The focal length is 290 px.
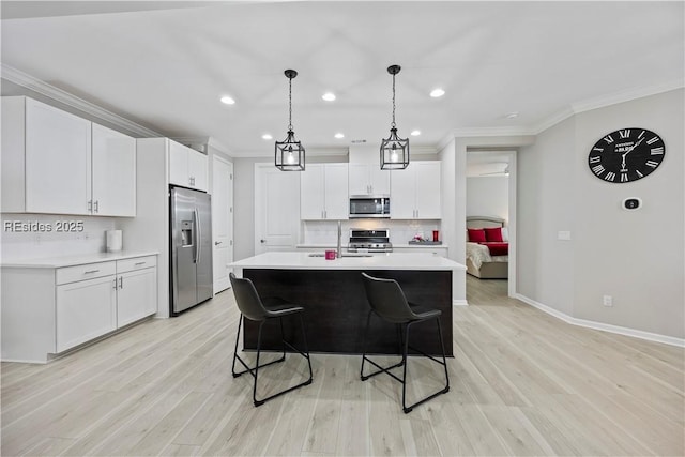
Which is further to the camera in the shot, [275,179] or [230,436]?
[275,179]

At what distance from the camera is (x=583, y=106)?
11.1ft

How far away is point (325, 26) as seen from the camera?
81.9 inches

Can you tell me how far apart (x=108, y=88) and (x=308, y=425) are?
3718mm

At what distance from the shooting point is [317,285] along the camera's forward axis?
2703 millimetres

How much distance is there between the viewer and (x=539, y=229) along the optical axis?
13.6 feet

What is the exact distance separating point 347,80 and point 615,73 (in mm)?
2567

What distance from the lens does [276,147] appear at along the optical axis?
280 cm

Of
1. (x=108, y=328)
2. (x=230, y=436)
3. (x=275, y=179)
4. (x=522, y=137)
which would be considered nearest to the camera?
(x=230, y=436)

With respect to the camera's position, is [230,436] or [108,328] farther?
[108,328]

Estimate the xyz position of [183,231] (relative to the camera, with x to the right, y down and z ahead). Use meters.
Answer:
(-2.20, 0.04, 3.98)

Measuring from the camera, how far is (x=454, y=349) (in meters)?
2.80

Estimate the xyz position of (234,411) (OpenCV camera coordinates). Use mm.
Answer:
(-701, 1192, 1870)

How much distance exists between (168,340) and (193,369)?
822mm

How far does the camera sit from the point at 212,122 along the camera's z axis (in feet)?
13.3

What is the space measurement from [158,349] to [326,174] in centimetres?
357

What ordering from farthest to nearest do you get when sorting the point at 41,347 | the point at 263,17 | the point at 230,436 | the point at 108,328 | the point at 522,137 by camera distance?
1. the point at 522,137
2. the point at 108,328
3. the point at 41,347
4. the point at 263,17
5. the point at 230,436

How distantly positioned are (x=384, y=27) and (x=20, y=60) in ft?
10.2

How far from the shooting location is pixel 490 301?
4.52 m

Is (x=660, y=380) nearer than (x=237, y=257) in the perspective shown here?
Yes

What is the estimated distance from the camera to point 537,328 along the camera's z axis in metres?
3.36

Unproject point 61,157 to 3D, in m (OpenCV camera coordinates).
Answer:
(-2.74, -0.69, 2.80)

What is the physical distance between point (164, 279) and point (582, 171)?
5378mm
